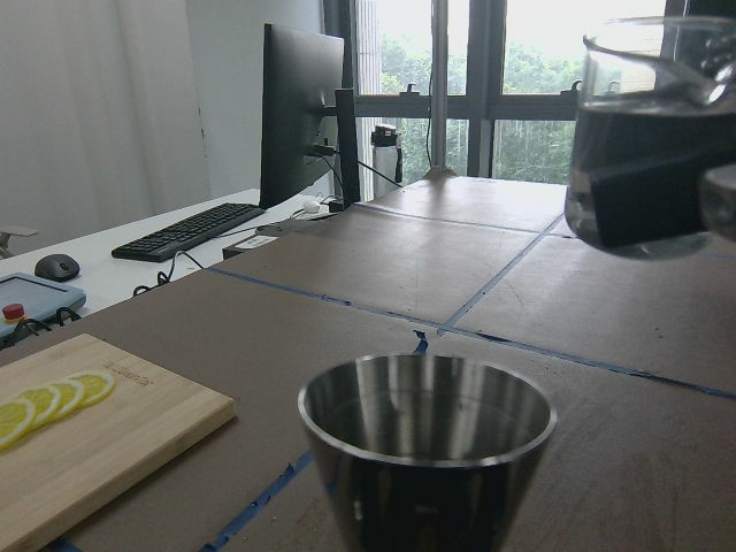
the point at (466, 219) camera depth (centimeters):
102.5
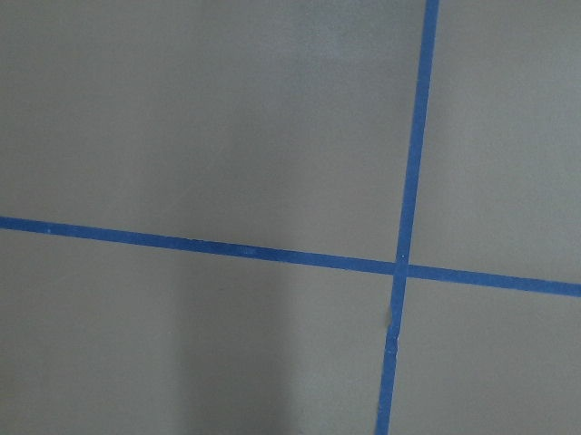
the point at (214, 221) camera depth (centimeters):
34.0
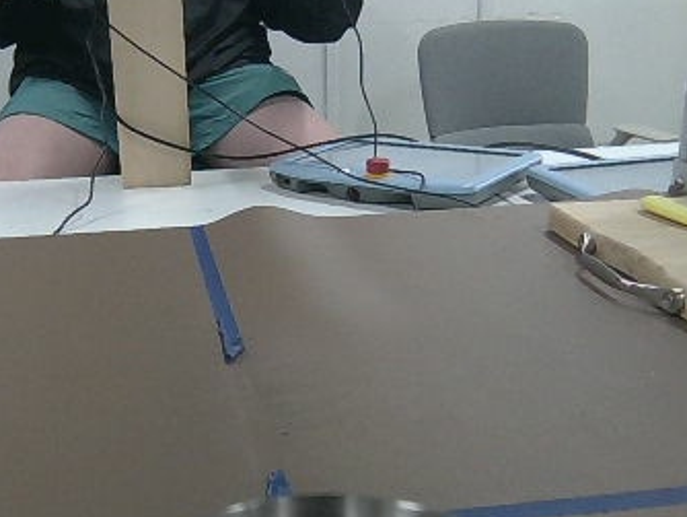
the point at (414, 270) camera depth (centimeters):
59.1
